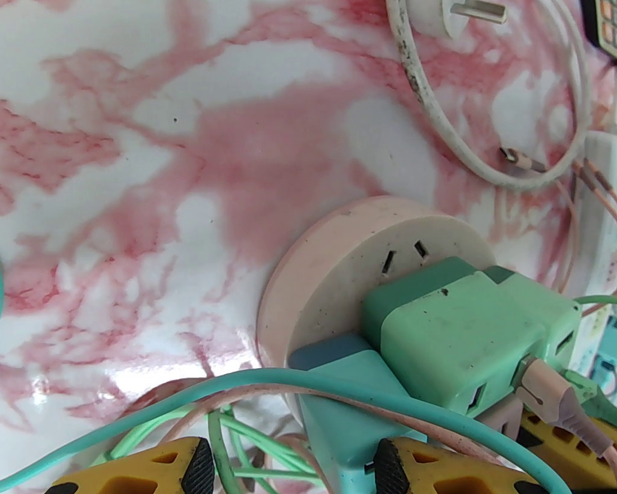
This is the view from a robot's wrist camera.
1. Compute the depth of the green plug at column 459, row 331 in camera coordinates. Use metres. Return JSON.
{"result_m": 0.102}
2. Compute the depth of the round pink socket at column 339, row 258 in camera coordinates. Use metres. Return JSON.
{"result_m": 0.122}
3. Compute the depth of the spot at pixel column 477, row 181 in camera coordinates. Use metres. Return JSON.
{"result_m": 0.184}
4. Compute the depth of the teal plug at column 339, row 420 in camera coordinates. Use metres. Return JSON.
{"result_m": 0.095}
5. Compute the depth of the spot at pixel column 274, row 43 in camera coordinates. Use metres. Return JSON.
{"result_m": 0.122}
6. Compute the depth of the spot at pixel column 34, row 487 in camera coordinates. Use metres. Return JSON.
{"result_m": 0.121}
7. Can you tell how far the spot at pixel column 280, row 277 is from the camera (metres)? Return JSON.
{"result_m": 0.138}
